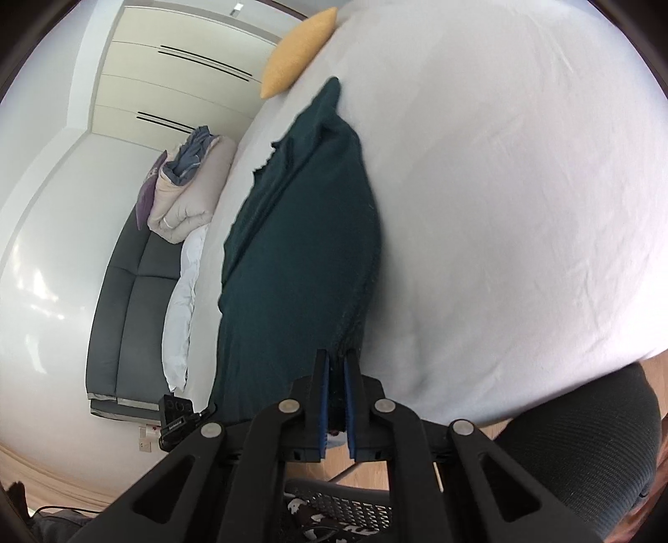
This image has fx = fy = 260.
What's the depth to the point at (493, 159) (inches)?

It's 4.5 inches away.

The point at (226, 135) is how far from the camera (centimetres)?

218.0 centimetres from the camera.

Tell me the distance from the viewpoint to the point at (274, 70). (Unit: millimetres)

604 millimetres from the camera.

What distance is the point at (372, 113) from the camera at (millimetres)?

240 millimetres.

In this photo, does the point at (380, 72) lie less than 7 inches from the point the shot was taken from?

no

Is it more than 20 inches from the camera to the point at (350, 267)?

no

